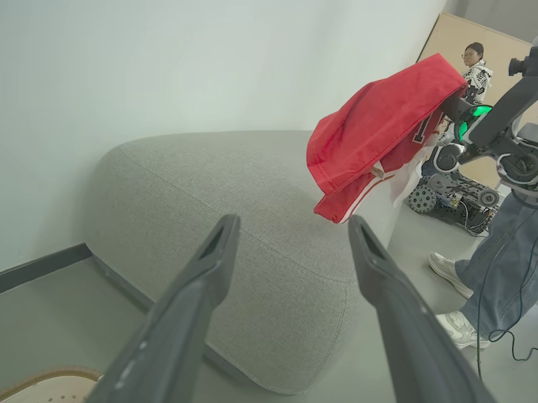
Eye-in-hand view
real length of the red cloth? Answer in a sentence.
At full length, the red cloth measures close to 20.0 centimetres.
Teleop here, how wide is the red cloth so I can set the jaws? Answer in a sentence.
In reality, the red cloth is 10.8 centimetres wide.
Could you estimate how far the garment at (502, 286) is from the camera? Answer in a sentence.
The estimated depth of the garment at (502, 286) from the camera is 79.0 centimetres.
